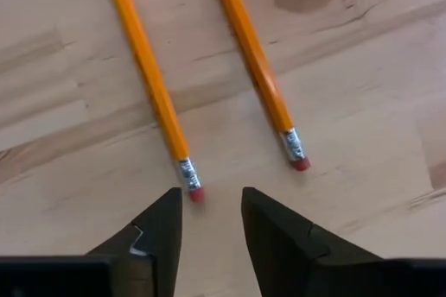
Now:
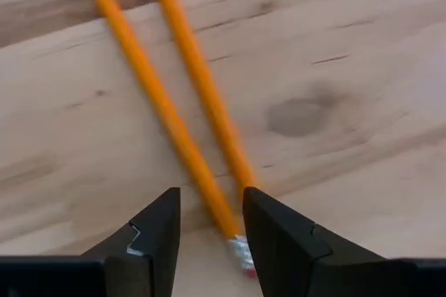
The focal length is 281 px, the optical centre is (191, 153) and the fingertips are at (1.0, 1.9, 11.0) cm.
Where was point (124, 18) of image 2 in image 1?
out of view
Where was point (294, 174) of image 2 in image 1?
[299, 50]
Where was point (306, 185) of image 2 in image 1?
[310, 60]
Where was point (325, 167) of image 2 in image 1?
[328, 43]
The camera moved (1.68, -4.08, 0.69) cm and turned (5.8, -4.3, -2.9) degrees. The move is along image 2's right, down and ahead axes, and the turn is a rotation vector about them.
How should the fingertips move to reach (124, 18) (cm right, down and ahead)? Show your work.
In image 1: out of view, so can't triangulate
Depth ≈ 11.5 cm
Right of the camera = (x - centre x) × depth / focal length = (124 - 191) × 11.5 / 281 = -2.7 cm
Down from the camera = (y - centre y) × depth / focal length = (18 - 153) × 11.5 / 281 = -5.5 cm
Offset = (right, down, depth) - fingertips = (-2.7, -5.5, 11.5) - (1.0, 1.9, 11.0) = (-3.7, -7.4, 0.5) cm
If I closed now, would that point be between the fingertips? no
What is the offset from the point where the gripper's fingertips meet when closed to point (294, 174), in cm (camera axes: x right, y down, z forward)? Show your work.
In image 1: (299, 50)
Lens distortion: small
With the camera's turn undone = (299, 50) rotated by (-5.8, 4.3, 2.9) degrees = (325, 84)
Shift in y = 84 - 174 = -90 px
Pixels from centre = 84 - 153 = -69 px
Depth = (focal length × move down - pixels from centre × move ahead) / shift = (281 × (-4.08) - (-69) × 0.69) / (-90) = (-1146.48 - (-47.61)) / (-90) = -1098.87 / (-90) = 12.2 cm
Right of the camera = (x - centre x) × depth / focal length = (294 - 191) × 12.2 / 281 = 4.5 cm
Down from the camera = (y - centre y) × depth / focal length = (174 - 153) × 12.2 / 281 = 0.9 cm
Offset = (right, down, depth) - fingertips = (4.5, 0.9, 12.2) - (1.0, 1.9, 11.0) = (3.5, -1.0, 1.2) cm
If I closed now, would that point be between the fingertips? no
